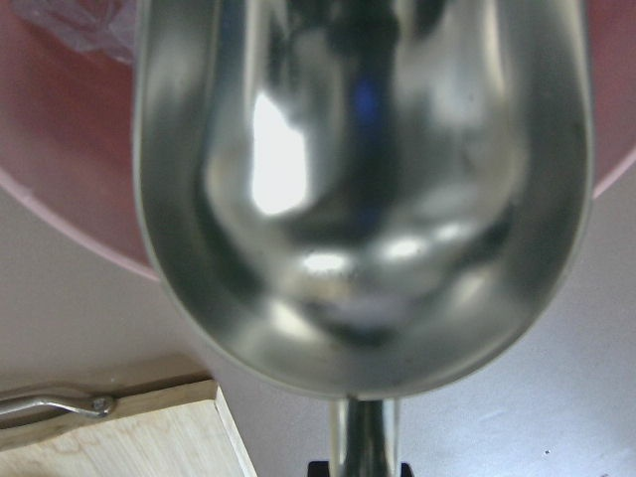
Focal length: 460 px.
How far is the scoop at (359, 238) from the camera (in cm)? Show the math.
Actual size ≈ 11.7 cm
Opposite edges: (145, 238), (578, 238)
Size in the image = 578 - 145 = 433 px
Distance = focal length × actual size / size in the image = 460 × 11.7 / 433 = 12.4 cm
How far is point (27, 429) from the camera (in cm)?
27.0
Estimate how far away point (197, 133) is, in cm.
11.0
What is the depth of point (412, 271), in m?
0.117
